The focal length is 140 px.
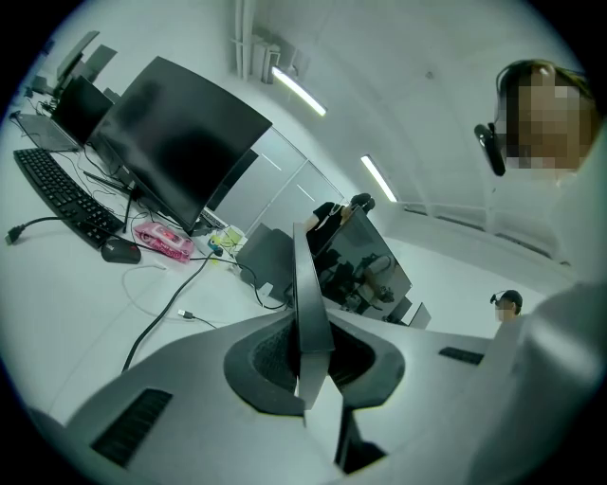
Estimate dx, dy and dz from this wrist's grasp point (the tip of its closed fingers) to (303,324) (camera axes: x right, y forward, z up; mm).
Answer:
(-10, -31, 3)

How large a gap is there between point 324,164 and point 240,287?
3.161 m

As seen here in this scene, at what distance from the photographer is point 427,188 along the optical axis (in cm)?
250.3

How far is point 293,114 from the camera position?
97.10 inches

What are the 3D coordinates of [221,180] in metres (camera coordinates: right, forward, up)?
(-0.209, 0.309, 0.149)

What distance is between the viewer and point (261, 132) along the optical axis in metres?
0.300

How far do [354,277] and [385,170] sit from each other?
3.651 m

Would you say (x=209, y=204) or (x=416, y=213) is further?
(x=416, y=213)

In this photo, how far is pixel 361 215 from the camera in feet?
1.382

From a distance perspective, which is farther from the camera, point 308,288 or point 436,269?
point 436,269

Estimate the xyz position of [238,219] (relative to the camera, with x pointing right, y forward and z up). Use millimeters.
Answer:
(-1349, 2689, 423)

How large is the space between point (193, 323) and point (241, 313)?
0.153 meters

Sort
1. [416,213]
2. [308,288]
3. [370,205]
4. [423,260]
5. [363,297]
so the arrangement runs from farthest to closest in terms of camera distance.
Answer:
[416,213], [423,260], [370,205], [363,297], [308,288]

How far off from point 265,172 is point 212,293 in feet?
9.143

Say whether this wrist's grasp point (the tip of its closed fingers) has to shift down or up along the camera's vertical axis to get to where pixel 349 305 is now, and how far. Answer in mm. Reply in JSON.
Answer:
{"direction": "down", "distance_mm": 205}

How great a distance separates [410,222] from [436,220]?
0.721 m

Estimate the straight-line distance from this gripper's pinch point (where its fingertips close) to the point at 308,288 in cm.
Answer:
1.9

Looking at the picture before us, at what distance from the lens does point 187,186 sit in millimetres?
288

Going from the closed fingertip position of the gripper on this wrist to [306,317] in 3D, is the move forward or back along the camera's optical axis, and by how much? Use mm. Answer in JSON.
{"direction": "back", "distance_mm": 27}

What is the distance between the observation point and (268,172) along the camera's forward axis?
2.655m

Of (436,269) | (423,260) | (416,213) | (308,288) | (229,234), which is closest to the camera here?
(308,288)

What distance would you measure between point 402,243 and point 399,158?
2.052 m

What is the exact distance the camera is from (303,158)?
2.778 meters

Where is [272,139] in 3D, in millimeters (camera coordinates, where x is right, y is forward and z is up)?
(-675, 2509, 2043)

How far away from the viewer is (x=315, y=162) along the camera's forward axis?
2877 mm

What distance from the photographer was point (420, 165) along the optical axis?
7.245 ft
